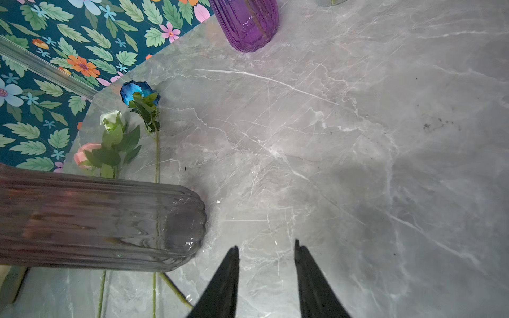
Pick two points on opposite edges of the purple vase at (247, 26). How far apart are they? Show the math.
Physical size ≈ 10.0 cm
Endpoints: (220, 26), (277, 26)
Size in pixels = 277 − 220 = 57 px
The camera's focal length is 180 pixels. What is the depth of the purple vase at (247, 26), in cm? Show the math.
Depth = focal length × physical size / size in pixels = 180 × 10.0 / 57 = 31.6 cm
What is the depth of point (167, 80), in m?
0.463
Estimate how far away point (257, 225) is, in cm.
21.5
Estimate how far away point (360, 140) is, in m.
0.199
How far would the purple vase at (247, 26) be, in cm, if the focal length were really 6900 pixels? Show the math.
Depth = focal length × physical size / size in pixels = 6900 × 10.0 / 57 = 1210.5 cm
